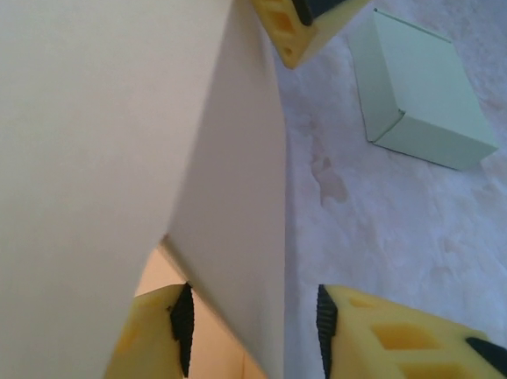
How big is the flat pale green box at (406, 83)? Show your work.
Physical size ~ 16.9 cm
Edge pixels: (373, 10), (443, 166)
Size in the image = sqrt((443 - 373)**2 + (166 - 10)**2) = 171 px
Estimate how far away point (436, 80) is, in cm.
31.7
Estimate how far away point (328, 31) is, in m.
0.115
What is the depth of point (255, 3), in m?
0.110
